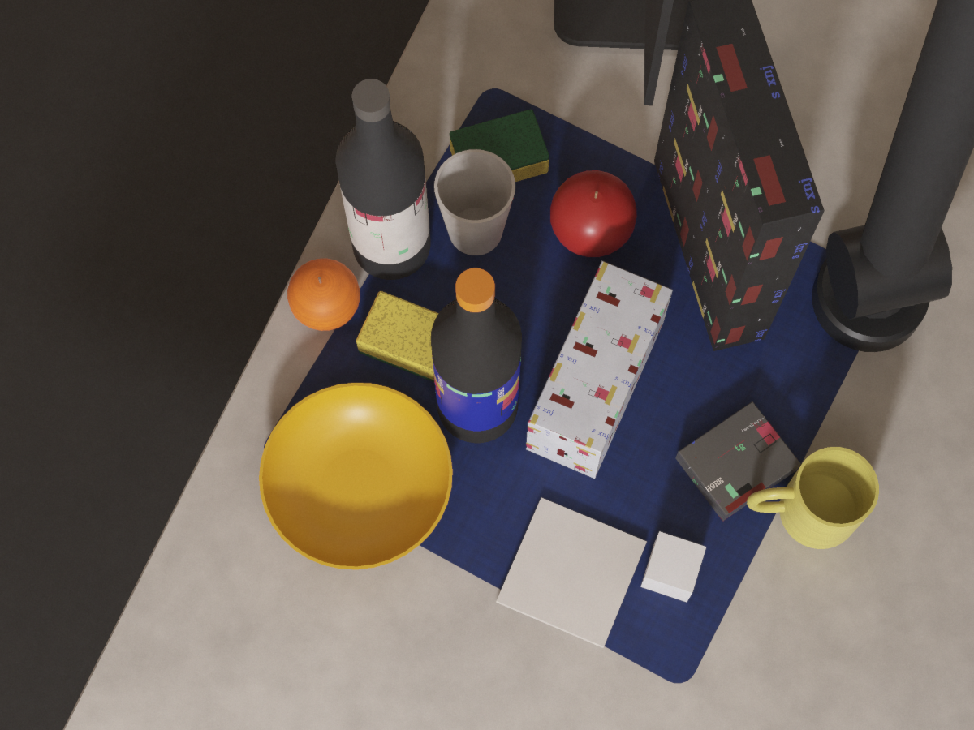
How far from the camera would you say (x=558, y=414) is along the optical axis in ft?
4.778

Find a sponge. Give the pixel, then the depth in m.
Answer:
[398, 335], 1.540 m

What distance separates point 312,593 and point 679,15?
0.687 meters

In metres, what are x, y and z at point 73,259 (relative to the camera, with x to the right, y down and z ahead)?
(-0.595, -0.151, 2.381)

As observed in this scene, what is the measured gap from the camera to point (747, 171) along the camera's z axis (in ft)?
4.269

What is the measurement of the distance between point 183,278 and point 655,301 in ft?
3.479

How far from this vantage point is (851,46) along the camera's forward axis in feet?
5.500

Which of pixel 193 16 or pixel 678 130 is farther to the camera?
pixel 193 16

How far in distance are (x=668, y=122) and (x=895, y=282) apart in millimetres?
255

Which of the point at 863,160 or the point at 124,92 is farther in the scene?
the point at 124,92

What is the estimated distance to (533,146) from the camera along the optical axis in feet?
5.247

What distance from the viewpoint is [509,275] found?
1594mm

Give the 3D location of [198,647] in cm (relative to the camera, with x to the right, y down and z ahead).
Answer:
(-25.8, 25.3, 148.0)

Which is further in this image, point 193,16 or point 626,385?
point 193,16

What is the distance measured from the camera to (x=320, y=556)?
4.842 feet

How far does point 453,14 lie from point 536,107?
0.446 ft

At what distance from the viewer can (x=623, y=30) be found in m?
1.671

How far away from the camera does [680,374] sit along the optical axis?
156.1 centimetres
